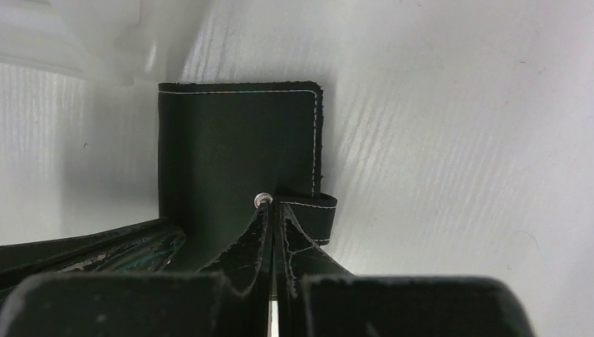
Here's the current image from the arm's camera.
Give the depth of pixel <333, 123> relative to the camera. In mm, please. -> Approximately 169 millimeters.
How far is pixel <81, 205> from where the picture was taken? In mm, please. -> Approximately 183 millimeters.
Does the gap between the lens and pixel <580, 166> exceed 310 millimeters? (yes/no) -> No.
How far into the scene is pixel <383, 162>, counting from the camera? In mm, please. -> Approximately 173 millimeters.
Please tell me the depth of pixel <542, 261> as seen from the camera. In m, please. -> Approximately 0.186 meters.
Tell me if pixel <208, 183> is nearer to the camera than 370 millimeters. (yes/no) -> Yes.
